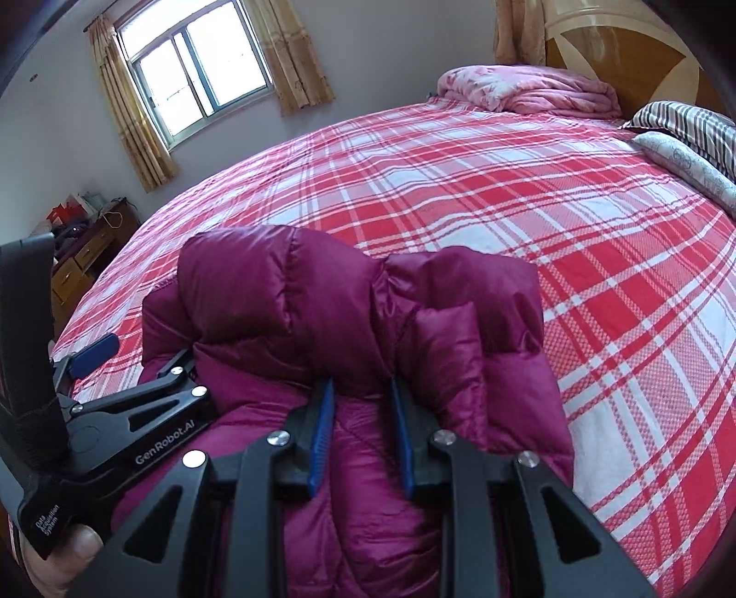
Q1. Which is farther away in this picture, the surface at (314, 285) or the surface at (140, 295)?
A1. My answer is the surface at (140, 295).

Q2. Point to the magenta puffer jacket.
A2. (368, 330)

